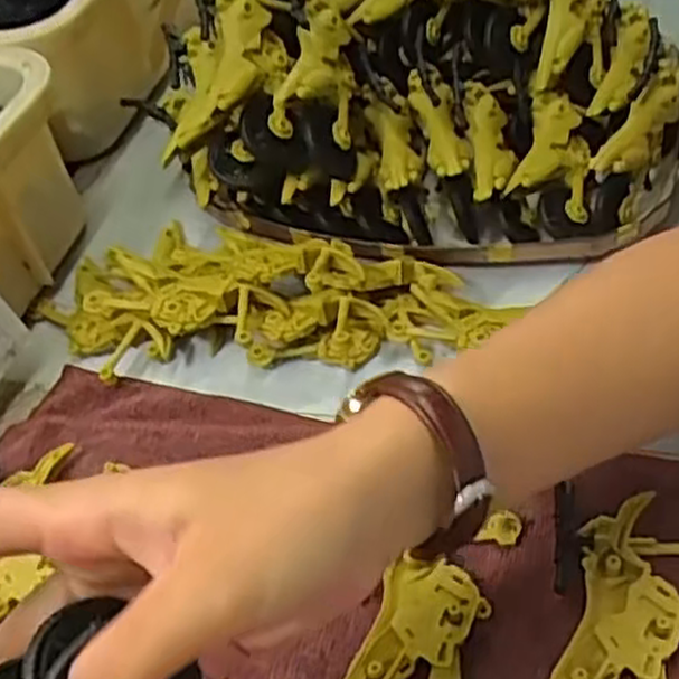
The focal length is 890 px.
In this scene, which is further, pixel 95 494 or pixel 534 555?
pixel 534 555

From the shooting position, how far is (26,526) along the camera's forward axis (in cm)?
23.1

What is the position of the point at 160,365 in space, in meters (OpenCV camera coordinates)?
(-0.089, 0.013, 0.459)

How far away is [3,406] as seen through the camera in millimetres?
459

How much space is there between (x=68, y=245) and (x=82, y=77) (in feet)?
0.327

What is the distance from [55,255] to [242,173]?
0.116 metres

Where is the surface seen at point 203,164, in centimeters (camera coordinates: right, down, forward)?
(-7.1, -9.2, 48.4)

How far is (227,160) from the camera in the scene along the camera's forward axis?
1.544 ft

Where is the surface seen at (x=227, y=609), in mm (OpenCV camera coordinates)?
(-26, 62, 208)

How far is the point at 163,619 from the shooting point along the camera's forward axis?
0.673 feet

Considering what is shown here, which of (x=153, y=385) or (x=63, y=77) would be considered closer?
(x=153, y=385)

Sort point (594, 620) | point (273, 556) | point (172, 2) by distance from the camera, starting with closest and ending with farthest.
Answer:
point (273, 556) → point (594, 620) → point (172, 2)

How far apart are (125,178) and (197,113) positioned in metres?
0.119

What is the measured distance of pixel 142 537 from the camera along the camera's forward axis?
227 millimetres

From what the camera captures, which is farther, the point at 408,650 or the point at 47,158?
the point at 47,158

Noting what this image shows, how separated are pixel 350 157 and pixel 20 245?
6.93 inches

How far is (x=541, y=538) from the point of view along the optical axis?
35.0cm

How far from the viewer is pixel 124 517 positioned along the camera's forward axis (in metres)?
0.229

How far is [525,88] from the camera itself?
0.500 metres

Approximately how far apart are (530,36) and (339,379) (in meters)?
0.235

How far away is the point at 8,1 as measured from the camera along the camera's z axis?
66.3cm

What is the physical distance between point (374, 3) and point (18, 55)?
7.43 inches

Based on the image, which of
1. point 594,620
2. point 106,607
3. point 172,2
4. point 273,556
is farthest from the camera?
point 172,2
